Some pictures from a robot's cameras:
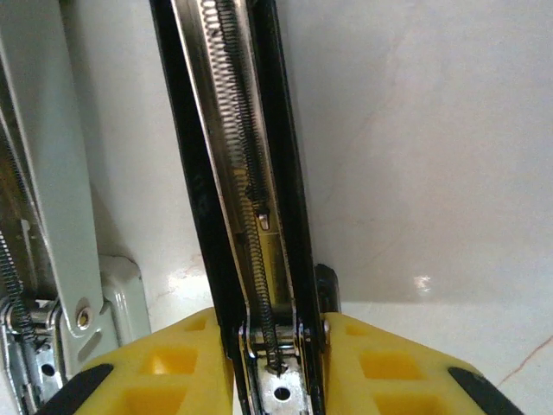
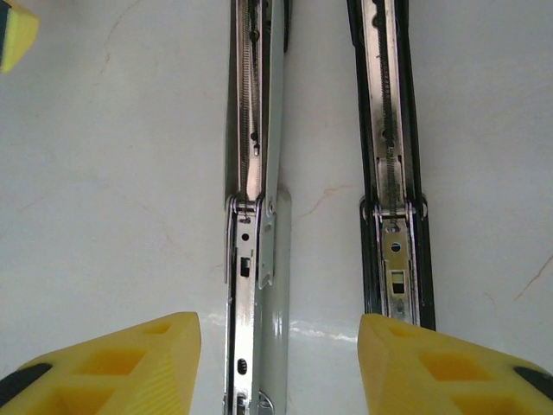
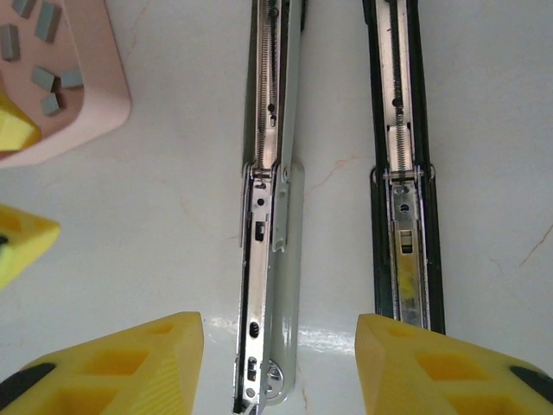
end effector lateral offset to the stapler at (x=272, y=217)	Left: 0.003 m
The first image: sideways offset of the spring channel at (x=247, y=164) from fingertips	Left: 0.007 m
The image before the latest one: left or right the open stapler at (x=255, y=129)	Left
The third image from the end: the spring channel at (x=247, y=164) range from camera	0.069 m
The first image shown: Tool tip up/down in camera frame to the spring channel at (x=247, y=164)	Up
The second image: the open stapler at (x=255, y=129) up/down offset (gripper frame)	Up: 0.033 m
